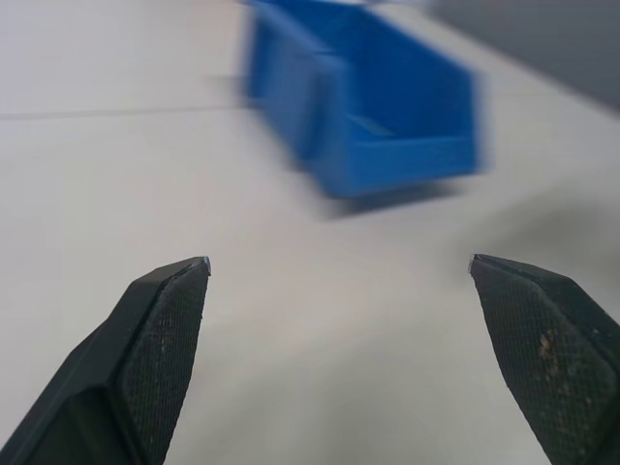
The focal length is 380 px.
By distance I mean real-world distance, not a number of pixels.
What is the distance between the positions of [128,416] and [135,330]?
13 mm

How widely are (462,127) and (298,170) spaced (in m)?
0.117

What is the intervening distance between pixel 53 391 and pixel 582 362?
0.275 ft

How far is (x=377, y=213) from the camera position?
248 mm

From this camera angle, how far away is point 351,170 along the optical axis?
0.211 meters

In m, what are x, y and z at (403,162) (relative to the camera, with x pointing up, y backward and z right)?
(0.044, -0.233, 0.057)

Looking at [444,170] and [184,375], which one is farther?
[444,170]

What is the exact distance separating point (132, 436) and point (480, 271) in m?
0.085

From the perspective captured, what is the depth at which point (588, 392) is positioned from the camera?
6.1 cm

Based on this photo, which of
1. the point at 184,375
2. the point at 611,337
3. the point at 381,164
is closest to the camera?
the point at 611,337

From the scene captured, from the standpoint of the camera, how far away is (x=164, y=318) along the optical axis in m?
0.072

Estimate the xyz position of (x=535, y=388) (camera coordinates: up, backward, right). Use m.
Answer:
(-0.030, -0.073, 0.044)

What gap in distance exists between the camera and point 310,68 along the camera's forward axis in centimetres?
21.0

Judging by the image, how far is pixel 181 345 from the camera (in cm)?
8.1

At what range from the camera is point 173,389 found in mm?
76

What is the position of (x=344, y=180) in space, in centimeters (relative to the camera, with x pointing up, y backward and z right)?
(2.9, -21.1, 1.9)

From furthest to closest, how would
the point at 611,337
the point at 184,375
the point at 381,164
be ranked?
the point at 381,164, the point at 184,375, the point at 611,337

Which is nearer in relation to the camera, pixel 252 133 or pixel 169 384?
pixel 169 384

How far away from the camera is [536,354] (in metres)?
0.073

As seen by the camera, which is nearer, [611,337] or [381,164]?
[611,337]

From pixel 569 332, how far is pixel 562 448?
0.81 inches

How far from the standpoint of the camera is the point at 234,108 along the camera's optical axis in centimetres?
29.3

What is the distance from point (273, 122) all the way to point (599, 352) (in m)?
0.240
